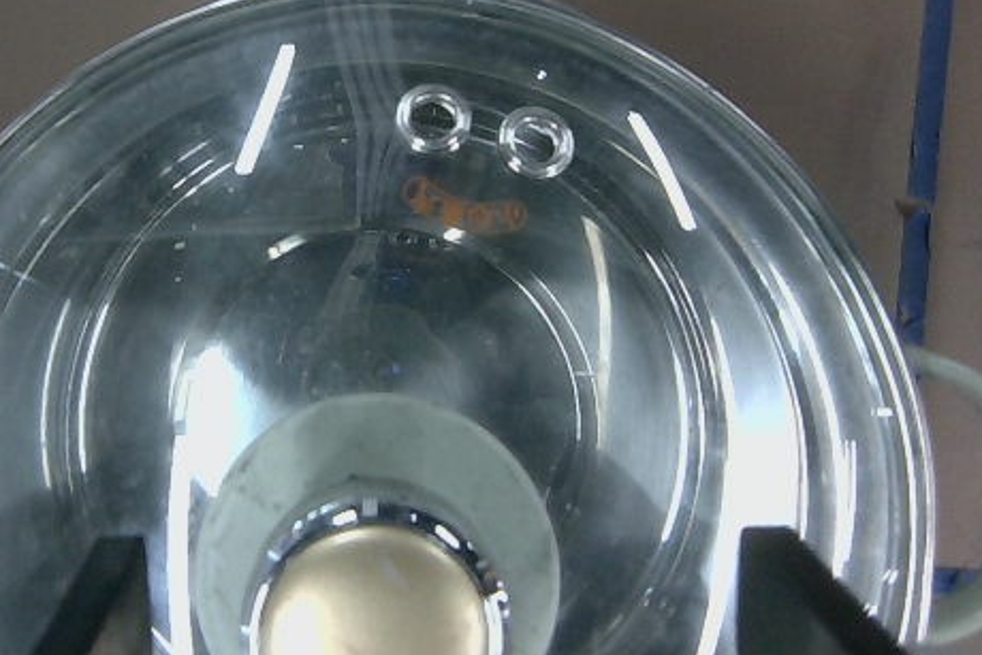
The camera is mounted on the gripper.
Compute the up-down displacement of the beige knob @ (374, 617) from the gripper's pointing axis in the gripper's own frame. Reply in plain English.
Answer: The beige knob @ (374, 617) is 0.3 inches down.
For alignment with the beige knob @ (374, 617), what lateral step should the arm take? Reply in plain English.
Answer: It comes to 0.4 inches to the left.
